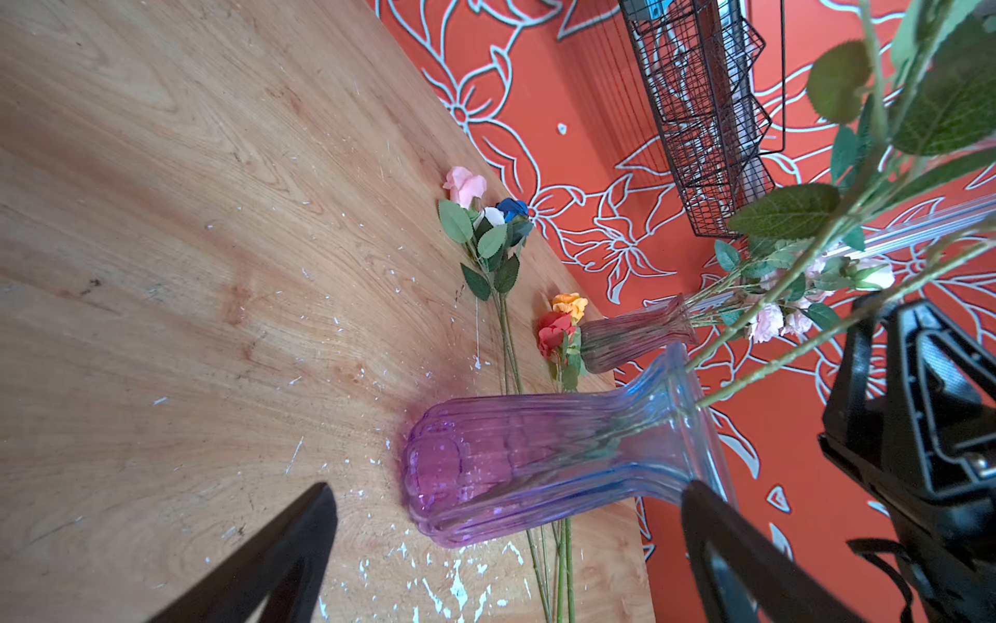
With y measured upward from the image's bottom edge, is the y of the vase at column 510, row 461 greater than the y of the small pink rose at column 465, row 185?
No.
Considering only the vase and the small pink rose at column 465, row 185, is the vase in the background or the foreground?
The foreground.
